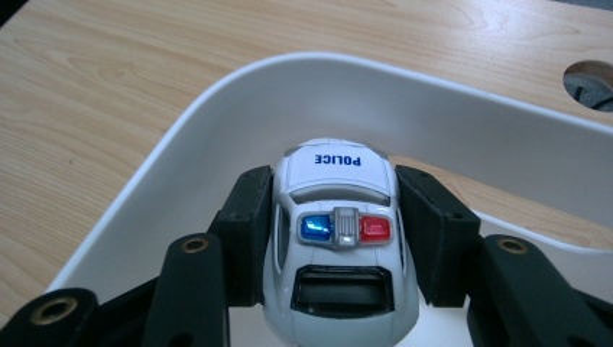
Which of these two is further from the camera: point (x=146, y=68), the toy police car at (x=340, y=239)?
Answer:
point (x=146, y=68)
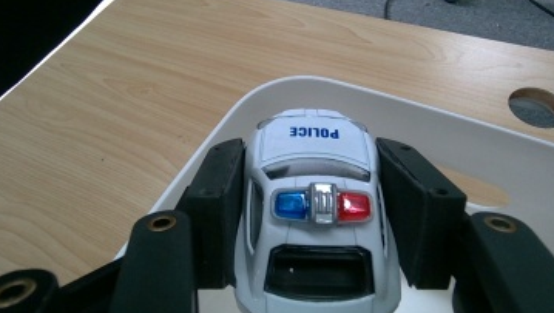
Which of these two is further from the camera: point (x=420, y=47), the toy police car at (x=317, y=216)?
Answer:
point (x=420, y=47)
